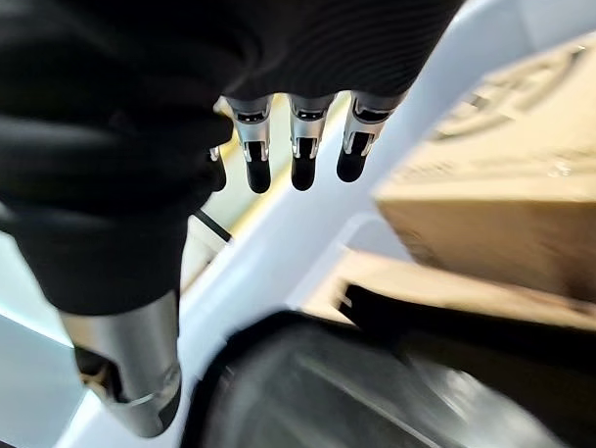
is pixel [122, 417] nearer to camera compared to pixel [505, 434]
(Y/N) Y
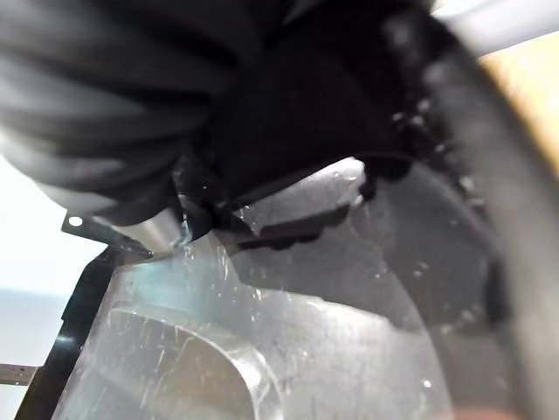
is pixel [154, 180] nearer to camera compared to pixel [282, 347]
(Y/N) Y
